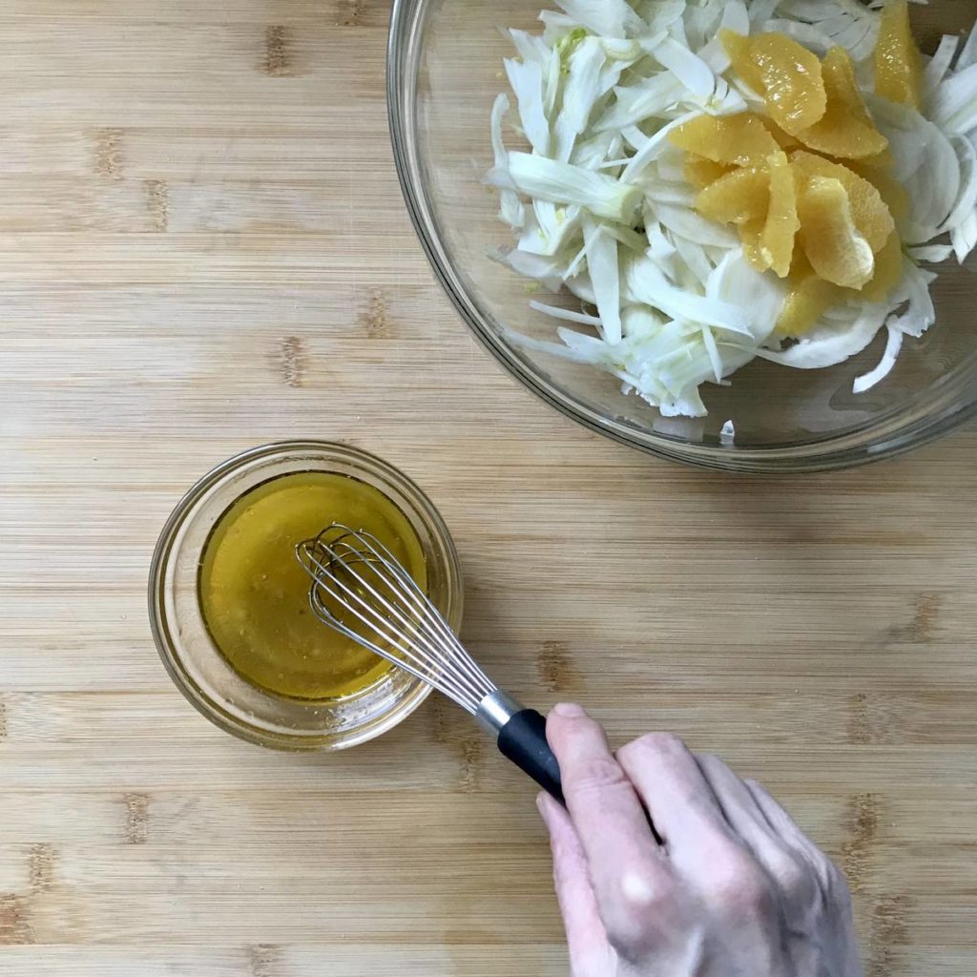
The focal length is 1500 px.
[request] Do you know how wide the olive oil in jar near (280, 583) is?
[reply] around 76 millimetres
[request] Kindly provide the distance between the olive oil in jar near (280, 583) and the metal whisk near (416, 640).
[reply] around 50 millimetres
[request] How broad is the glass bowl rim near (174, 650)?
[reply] around 101 millimetres
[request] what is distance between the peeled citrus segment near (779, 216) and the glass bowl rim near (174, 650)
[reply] around 236 millimetres
